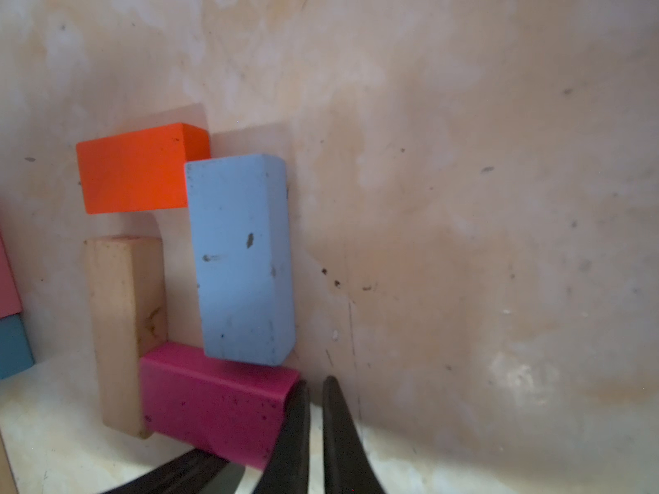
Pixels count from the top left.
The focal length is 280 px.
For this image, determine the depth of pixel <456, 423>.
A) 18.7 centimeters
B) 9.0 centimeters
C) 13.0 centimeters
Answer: B
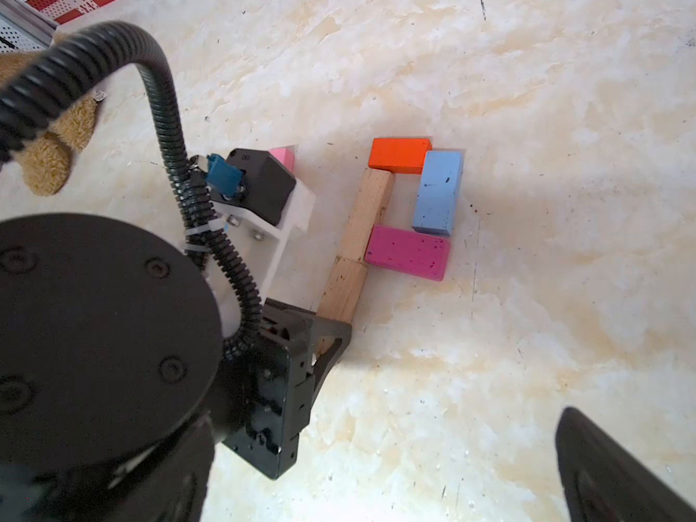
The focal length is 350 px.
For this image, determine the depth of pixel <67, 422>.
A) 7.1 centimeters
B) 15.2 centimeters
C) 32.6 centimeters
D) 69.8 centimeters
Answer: A
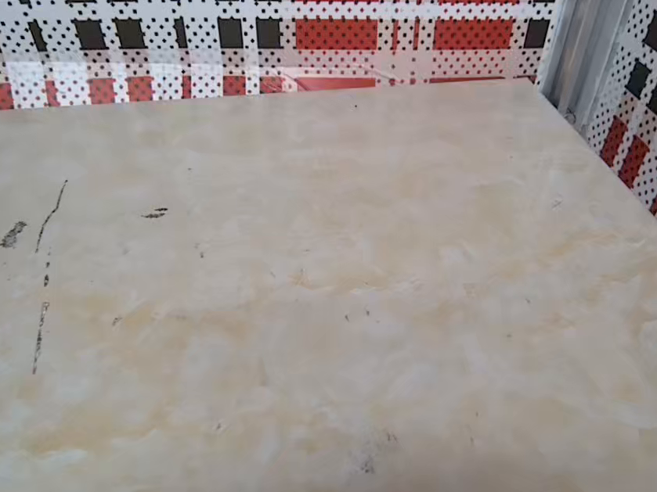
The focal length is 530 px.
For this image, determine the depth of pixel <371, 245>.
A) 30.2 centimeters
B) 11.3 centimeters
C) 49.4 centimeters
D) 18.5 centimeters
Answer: A
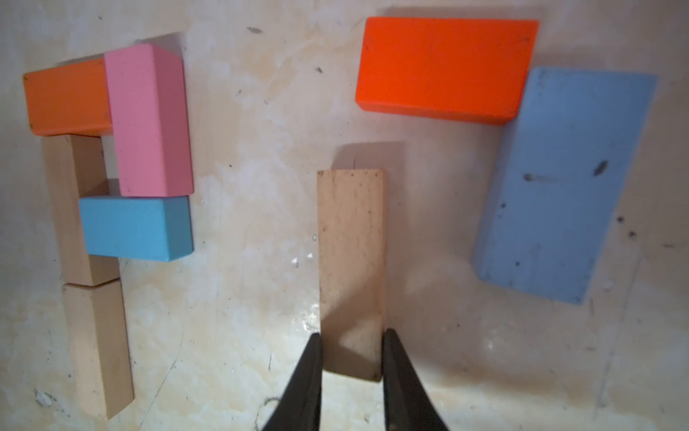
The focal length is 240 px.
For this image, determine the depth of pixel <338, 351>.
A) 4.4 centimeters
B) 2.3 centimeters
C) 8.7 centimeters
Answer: C
